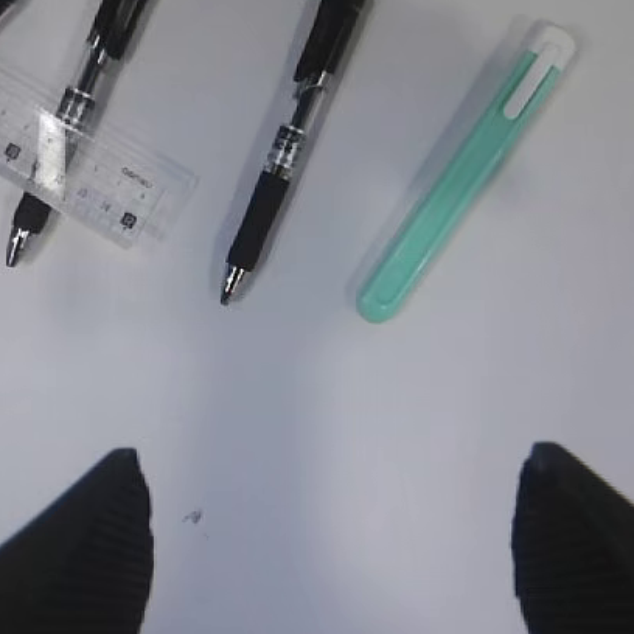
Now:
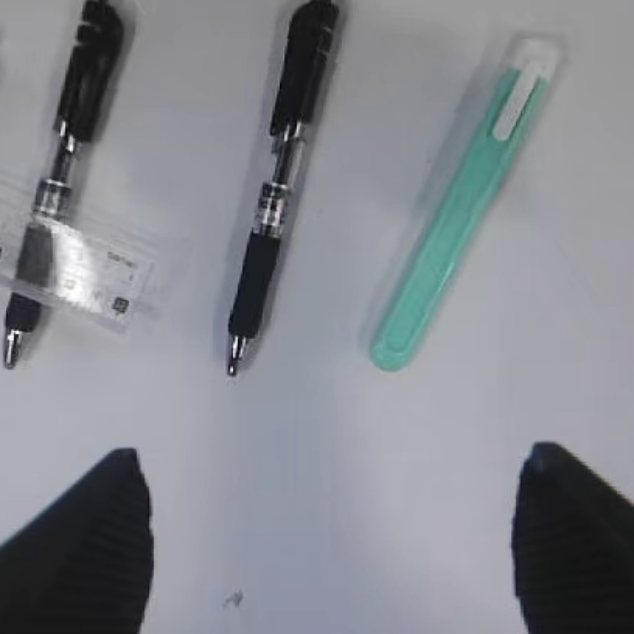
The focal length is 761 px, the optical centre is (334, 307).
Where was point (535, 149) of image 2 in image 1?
[539, 134]
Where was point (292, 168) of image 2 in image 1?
[310, 115]
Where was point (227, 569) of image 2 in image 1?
[192, 485]
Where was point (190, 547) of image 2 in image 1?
[160, 460]
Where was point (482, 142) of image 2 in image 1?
[492, 117]
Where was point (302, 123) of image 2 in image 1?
[326, 73]
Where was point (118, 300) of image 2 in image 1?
[127, 216]
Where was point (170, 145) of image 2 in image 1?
[196, 75]
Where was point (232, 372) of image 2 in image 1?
[224, 301]
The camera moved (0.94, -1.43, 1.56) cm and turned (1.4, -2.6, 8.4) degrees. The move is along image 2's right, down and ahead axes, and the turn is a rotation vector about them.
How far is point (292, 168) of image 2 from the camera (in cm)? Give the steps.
Match in image 1: (310, 115)
Lens distortion: small
Corrected for the turn = (310, 115) rotated by (-1.4, 2.6, -8.4) degrees = (318, 138)
Parallax in y = 138 − 168 = -30 px
Pixels from centre = 138 − 307 = -169 px
Depth = (focal length × move down − pixels from centre × move ahead) / parallax = (761 × (-1.43) − (-169) × 1.56) / (-30) = (-1088.23 − (-263.64)) / (-30) = -824.59 / (-30) = 27.5 cm
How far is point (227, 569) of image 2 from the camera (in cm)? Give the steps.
Match in image 1: (192, 485)
Lens distortion: small
Corrected for the turn = (192, 485) rotated by (-1.4, 2.6, -8.4) degrees = (255, 520)
Parallax in y = 520 − 569 = -49 px
Pixels from centre = 520 − 307 = 213 px
Depth = (focal length × move down − pixels from centre × move ahead) / parallax = (761 × (-1.43) − 213 × 1.56) / (-49) = (-1088.23 − 332.28) / (-49) = -1420.51 / (-49) = 29.0 cm
